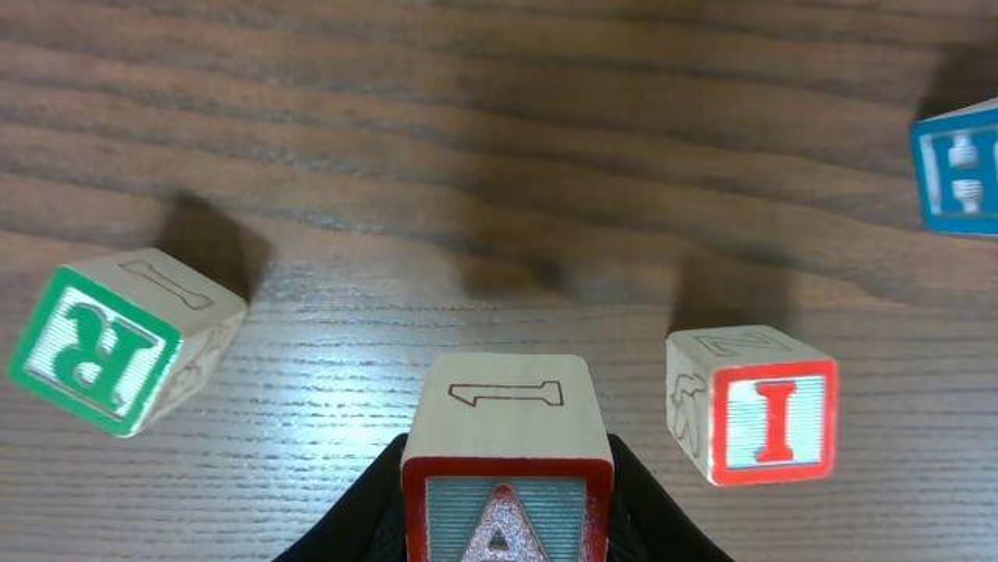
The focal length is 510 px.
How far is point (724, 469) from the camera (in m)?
0.117
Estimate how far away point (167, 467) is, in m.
0.146
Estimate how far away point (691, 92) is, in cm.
13.2
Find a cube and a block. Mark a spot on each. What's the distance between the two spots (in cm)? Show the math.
Cube: at (507, 461), depth ≈ 6.9 cm
Block: at (133, 325), depth ≈ 10.7 cm
Offset across the image ≈ 8.1 cm
Depth offset = 10.7 - 6.9 = 3.8 cm
Straight-line distance = sqrt(offset across the image^2 + depth offset^2) = sqrt(8.1^2 + 3.8^2) = 8.9 cm
